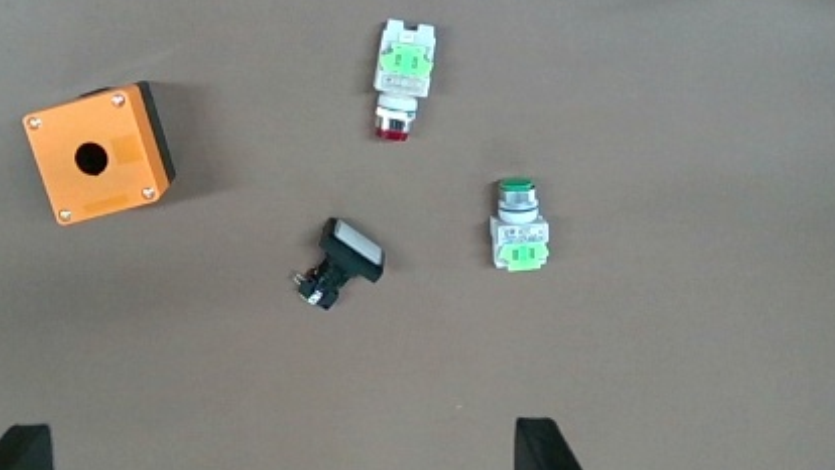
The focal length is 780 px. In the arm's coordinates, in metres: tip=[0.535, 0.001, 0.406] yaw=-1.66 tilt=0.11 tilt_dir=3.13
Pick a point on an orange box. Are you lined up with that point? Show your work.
Orange box: at (101, 154)
Where the gripper would land: (320, 117)
Offset right in the picture: about -0.144 m
Offset up in the picture: about -0.014 m
Picture right, in the arm's axes = (cos(yaw), sin(yaw)) = (cos(-1.66), sin(-1.66)) = (-0.089, -0.996)
Picture up, in the arm's axes = (-sin(yaw), cos(yaw)) = (0.996, -0.089)
Move = offset right * picture right + offset up * picture up = -0.144 * (-0.089, -0.996) + (-0.014) * (0.996, -0.089) = (-0.001, 0.145) m
Goal = tip + move = (0.535, 0.001) + (-0.001, 0.145) = (0.534, 0.146) m
Distance to move = sqrt((-0.001)^2 + 0.145^2) = 0.145 m
Lined up (within 0.02 m)? 0.145 >= 0.02, so no
